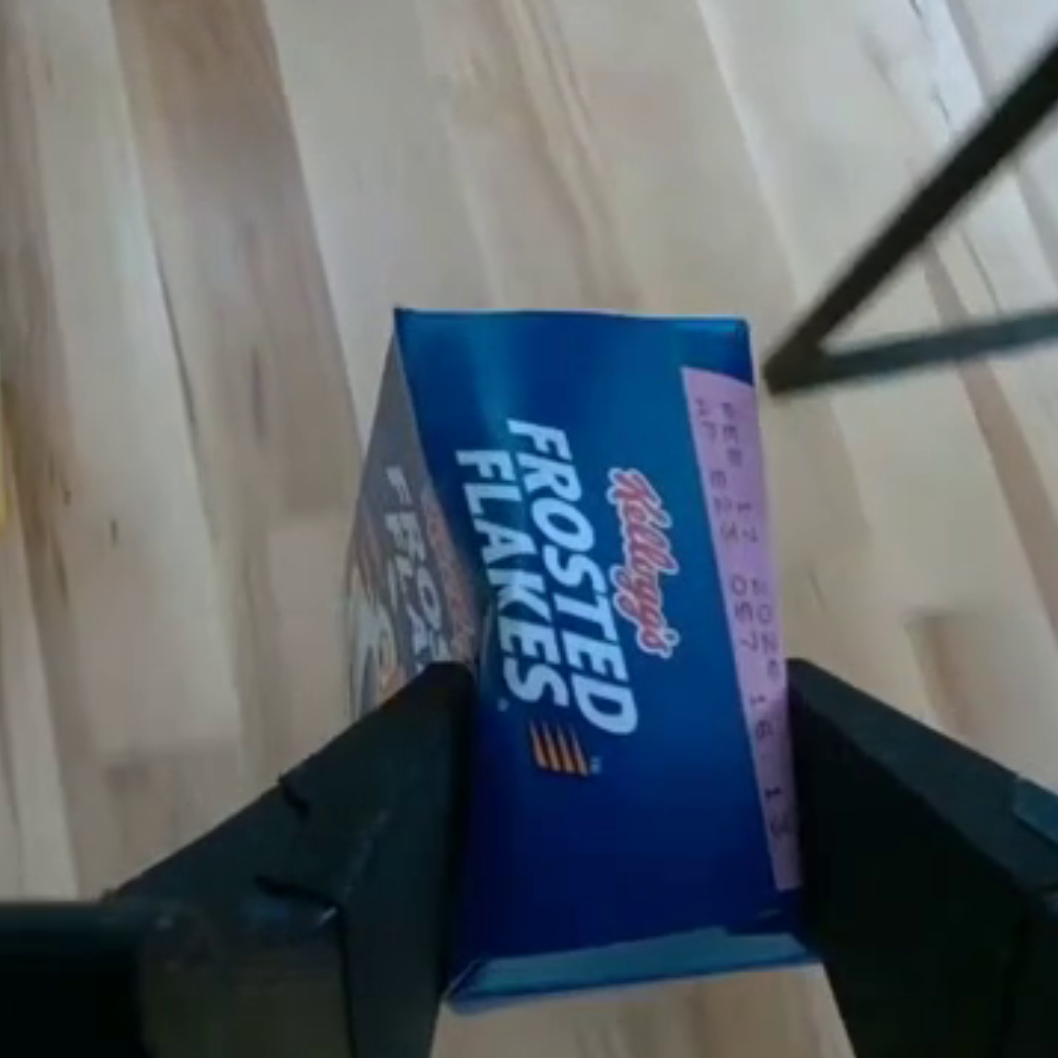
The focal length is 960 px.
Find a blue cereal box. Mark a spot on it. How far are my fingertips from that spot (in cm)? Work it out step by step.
Where the fingertips would meet: at (634, 698), depth: about 10.9 cm
Blue cereal box: at (558, 537), depth: about 9.6 cm
Forward = object depth - fingertip depth = 9.6 - 10.9 = -1.3 cm
Right of the fingertips: about -0.9 cm
Down from the fingertips: about -1.8 cm
Total distance = sqrt(forward^2 + right^2 + down^2) = sqrt((-1.3)^2 + (-0.9)^2 + (-1.8)^2) = 2.4 cm
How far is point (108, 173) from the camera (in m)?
0.269
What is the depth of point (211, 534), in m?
0.249
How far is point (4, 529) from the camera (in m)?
0.242
